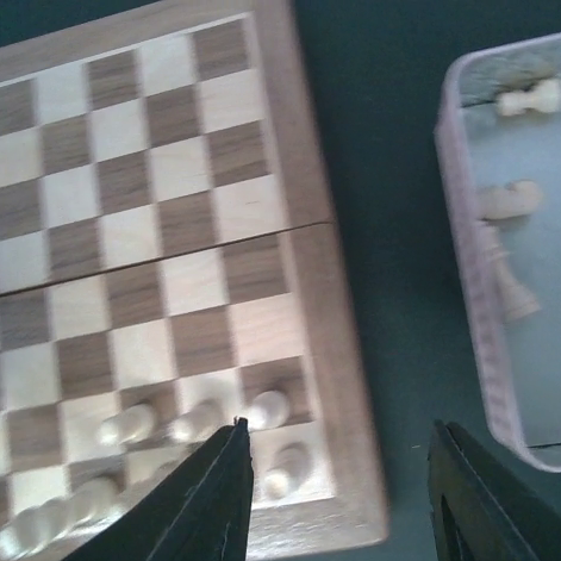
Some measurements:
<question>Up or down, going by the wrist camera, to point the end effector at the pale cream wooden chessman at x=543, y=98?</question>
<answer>up</answer>
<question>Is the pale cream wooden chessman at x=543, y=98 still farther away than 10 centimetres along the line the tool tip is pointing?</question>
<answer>yes</answer>
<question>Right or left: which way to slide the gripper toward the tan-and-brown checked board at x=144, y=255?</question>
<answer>left</answer>
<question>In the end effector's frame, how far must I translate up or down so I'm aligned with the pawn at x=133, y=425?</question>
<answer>7.0 centimetres down</answer>
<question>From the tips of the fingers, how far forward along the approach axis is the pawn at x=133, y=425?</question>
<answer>8.2 centimetres</answer>
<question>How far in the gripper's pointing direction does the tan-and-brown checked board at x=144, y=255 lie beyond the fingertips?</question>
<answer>13.9 centimetres</answer>
